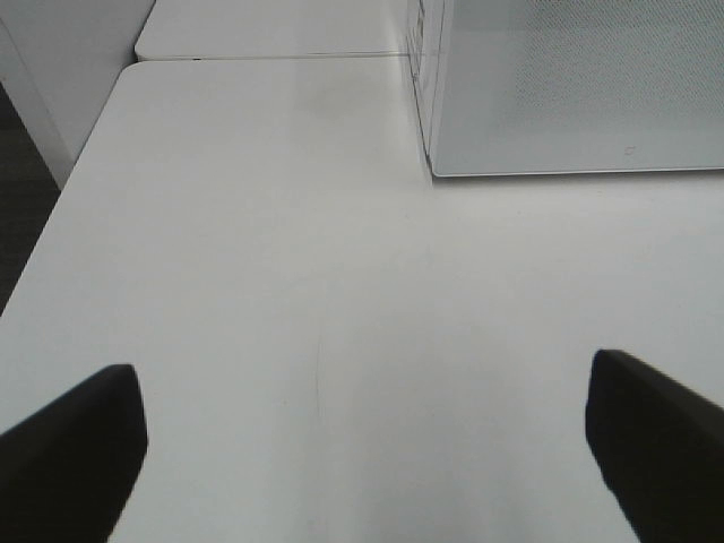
point x=129, y=267 depth ... 46.7 cm.
point x=246, y=284 distance to camera ... 45.3 cm.
point x=259, y=336 depth from viewpoint ... 41.9 cm.
point x=169, y=358 z-depth ... 40.7 cm.
